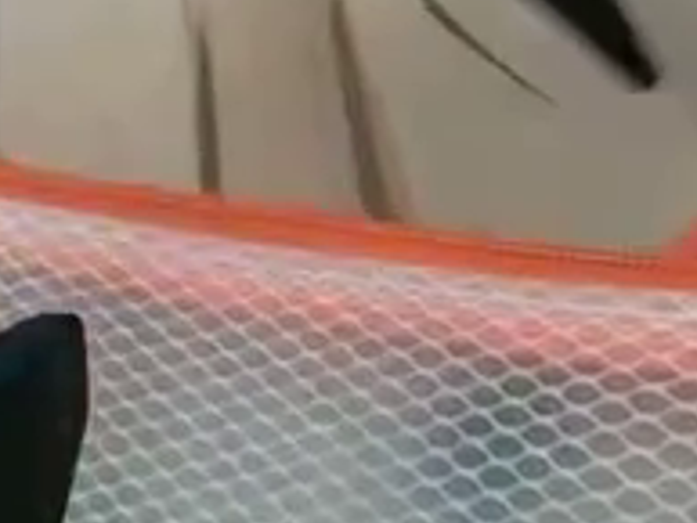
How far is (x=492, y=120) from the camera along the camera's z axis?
0.20 metres

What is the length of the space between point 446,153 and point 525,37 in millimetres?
26

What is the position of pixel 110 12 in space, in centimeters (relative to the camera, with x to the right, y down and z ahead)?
(-5.7, -6.0, 27.8)

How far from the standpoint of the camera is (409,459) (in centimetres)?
16.6

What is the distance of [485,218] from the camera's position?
0.644 feet

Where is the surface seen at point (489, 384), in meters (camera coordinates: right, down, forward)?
(0.020, 0.017, 0.165)

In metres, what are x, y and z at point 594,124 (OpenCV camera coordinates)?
(0.041, -0.023, 0.194)

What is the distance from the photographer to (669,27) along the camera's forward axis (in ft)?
0.64

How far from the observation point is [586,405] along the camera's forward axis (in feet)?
0.52

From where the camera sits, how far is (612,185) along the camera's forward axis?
18.7cm

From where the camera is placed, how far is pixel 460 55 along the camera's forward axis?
0.705 ft

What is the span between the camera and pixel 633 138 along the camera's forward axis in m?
0.19

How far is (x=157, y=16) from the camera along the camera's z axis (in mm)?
268
